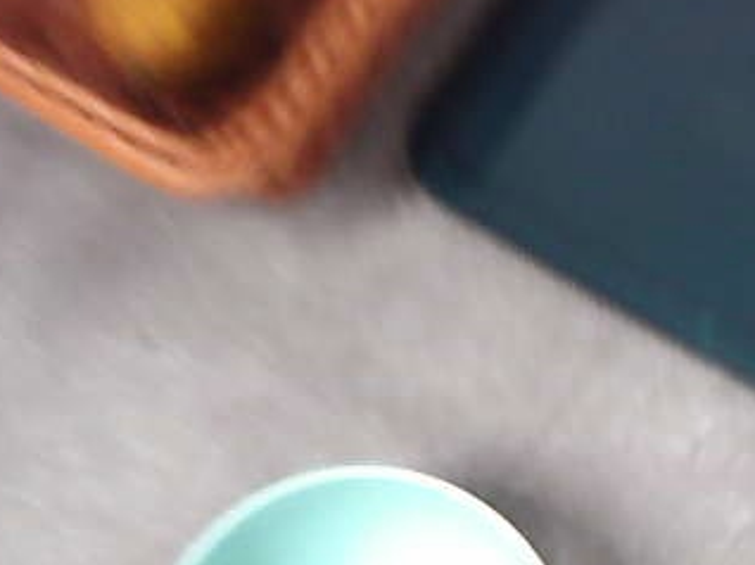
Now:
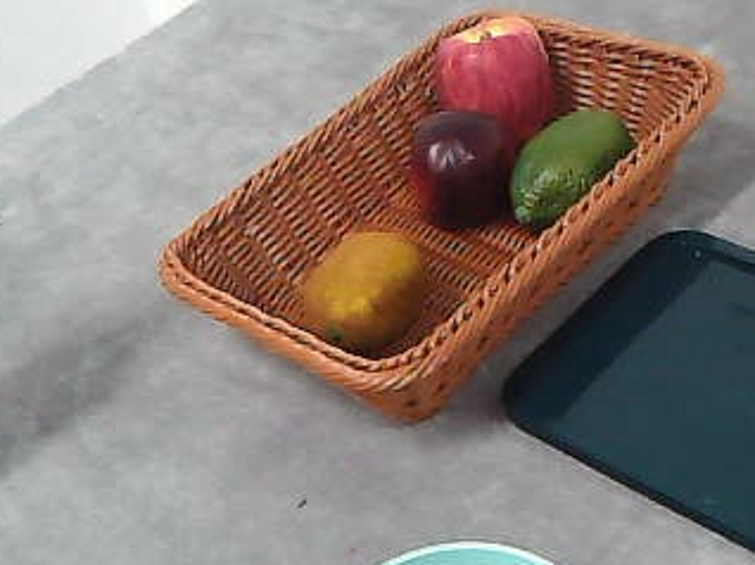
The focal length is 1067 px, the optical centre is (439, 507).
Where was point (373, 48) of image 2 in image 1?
out of view
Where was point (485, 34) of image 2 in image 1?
out of view
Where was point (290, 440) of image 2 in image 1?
[119, 238]
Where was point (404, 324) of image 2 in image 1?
[251, 40]
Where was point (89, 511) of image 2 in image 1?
out of view
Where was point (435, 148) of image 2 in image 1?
out of view
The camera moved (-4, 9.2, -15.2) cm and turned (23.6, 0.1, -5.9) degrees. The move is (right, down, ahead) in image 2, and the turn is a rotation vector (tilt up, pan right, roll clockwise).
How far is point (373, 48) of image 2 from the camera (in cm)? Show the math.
Match in image 1: out of view, so can't triangulate
Depth by eye: about 79.4 cm
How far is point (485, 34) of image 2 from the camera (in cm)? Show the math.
Match in image 1: out of view, so can't triangulate
Depth by eye: about 62.0 cm
